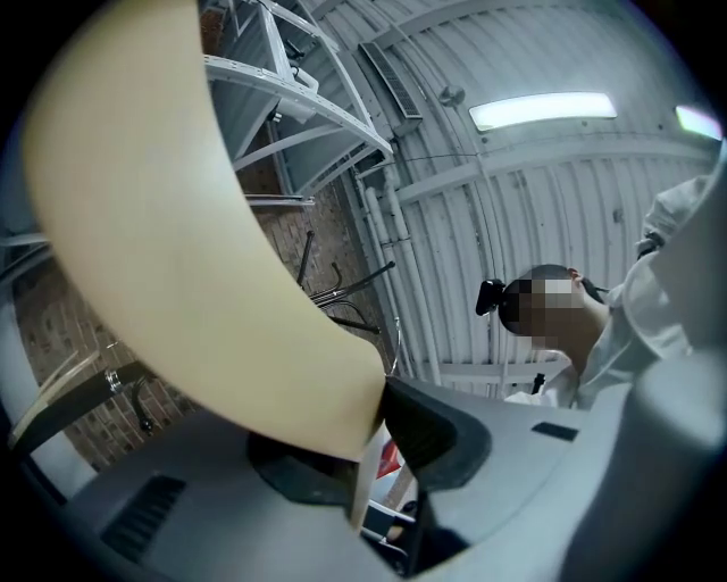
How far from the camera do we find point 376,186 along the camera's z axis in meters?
1.36

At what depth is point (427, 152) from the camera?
126.3 cm

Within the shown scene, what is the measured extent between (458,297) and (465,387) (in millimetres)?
1228

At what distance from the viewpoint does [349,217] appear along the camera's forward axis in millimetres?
1470

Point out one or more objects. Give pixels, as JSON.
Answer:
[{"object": "pale wooden hanger", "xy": [193, 250]}]

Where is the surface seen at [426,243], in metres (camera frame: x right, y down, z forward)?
(0.602, -0.465, 1.588)

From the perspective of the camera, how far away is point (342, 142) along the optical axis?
2.134ft

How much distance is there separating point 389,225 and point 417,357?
132.3cm

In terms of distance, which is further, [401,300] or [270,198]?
[401,300]

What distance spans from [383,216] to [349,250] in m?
0.43

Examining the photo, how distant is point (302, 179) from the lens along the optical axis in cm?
84.1

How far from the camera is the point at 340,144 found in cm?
66.0

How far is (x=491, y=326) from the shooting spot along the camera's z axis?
148.6cm

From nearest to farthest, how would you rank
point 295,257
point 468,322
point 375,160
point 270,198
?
point 270,198 → point 295,257 → point 375,160 → point 468,322

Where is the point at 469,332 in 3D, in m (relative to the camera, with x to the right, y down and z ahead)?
(1.113, 0.440, 1.630)

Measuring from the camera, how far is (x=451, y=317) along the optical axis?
168.8cm

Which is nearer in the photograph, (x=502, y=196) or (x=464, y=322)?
(x=502, y=196)

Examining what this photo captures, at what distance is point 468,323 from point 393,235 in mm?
1179
